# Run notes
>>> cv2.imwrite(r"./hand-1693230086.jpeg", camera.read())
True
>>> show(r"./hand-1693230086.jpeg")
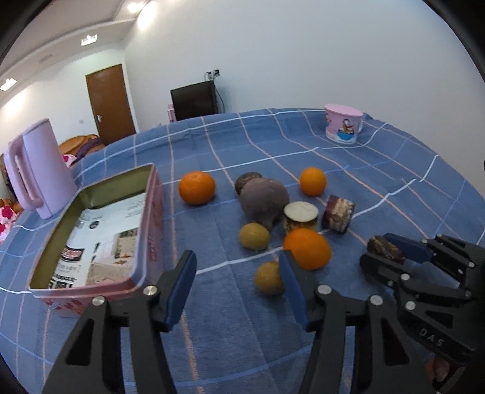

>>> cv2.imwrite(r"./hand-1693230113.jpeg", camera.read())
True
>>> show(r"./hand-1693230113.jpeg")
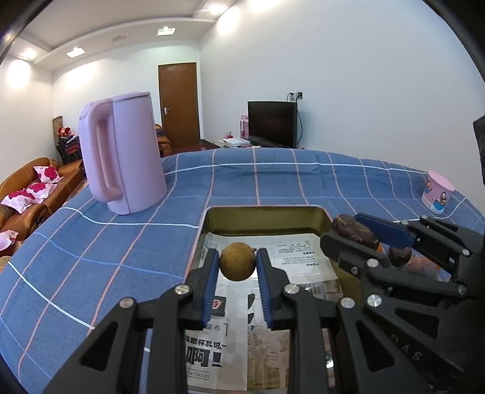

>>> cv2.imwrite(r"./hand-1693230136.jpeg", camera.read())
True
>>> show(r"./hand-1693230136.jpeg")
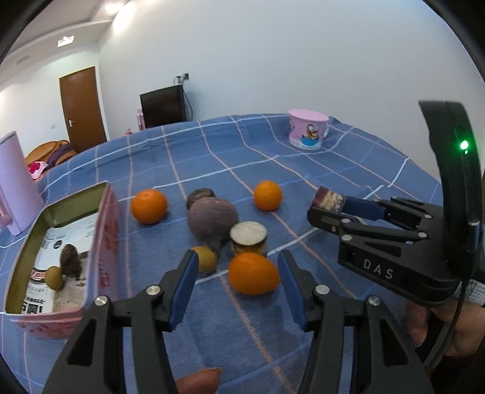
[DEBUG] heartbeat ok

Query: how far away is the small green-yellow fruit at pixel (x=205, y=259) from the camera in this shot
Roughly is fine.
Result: Roughly 150 mm
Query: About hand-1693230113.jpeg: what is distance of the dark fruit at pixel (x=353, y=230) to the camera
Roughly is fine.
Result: Roughly 107 mm
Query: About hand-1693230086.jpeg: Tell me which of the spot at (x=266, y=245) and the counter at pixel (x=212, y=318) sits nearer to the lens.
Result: The counter at pixel (x=212, y=318)
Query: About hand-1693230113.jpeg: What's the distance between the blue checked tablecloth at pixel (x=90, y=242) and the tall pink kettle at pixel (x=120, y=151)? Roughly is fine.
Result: Roughly 156 mm
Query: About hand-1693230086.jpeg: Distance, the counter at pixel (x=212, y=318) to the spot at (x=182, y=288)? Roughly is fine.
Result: Roughly 52 mm
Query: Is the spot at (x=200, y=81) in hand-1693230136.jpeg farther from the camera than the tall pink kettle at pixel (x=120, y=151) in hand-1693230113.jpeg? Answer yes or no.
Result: Yes
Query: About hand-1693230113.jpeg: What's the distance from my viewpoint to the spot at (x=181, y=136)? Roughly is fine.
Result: Roughly 3910 mm
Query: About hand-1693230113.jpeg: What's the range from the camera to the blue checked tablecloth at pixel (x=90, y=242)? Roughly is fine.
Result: Roughly 223 mm
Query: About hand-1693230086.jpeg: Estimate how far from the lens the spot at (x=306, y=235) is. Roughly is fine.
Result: Roughly 135 mm
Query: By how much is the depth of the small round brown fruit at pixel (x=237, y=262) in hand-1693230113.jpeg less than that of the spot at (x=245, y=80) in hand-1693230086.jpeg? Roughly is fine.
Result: 1121 mm
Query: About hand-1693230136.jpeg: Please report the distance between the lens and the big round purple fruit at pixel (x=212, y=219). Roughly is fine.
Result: Roughly 160 mm
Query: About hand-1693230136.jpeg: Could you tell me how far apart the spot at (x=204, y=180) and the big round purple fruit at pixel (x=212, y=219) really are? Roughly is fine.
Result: Roughly 147 mm
